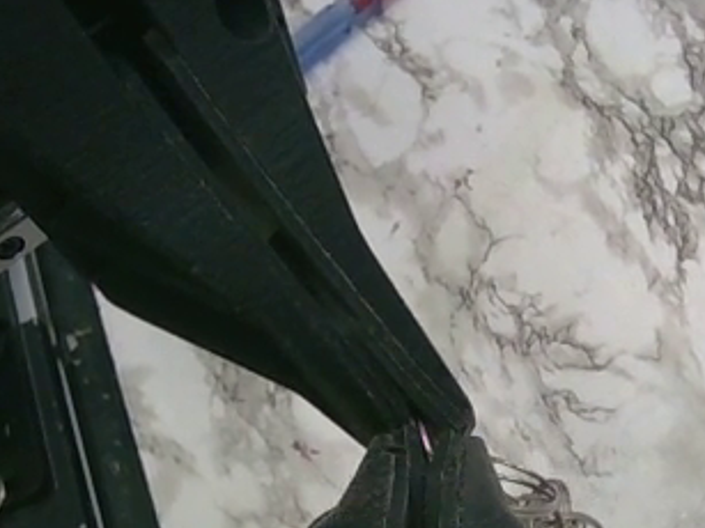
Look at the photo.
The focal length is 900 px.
The surface at (292, 187) lies at roughly fourteen centimetres from the camera.
The surface at (42, 74) is at a depth of thirteen centimetres.
The surface at (586, 485) appears at a camera distance of thirty-nine centimetres.
The range from the camera to the surface at (83, 154) is thirteen centimetres.
Comparing the surface at (320, 200) and the surface at (419, 44), the more distant object is the surface at (419, 44).
